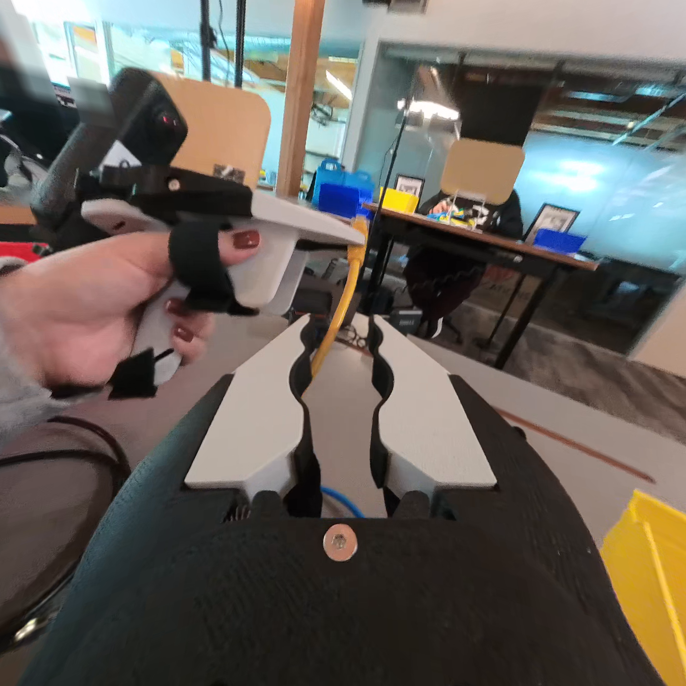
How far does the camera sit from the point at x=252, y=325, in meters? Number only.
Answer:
0.540
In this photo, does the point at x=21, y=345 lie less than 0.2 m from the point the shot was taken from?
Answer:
Yes
